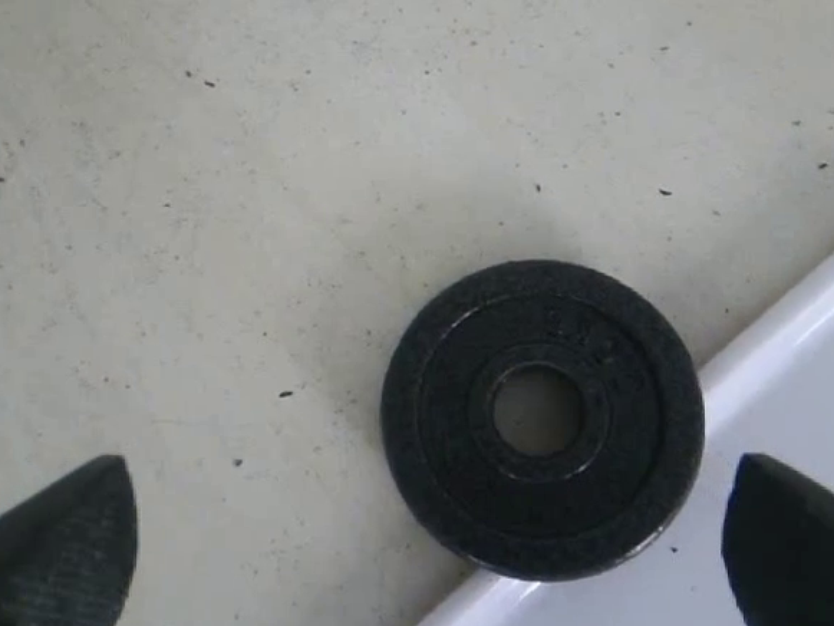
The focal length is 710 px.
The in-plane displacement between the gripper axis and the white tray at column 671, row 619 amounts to seven centimetres right and nine centimetres down.
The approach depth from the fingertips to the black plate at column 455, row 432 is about eight centimetres.
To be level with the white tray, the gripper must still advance seven centimetres.
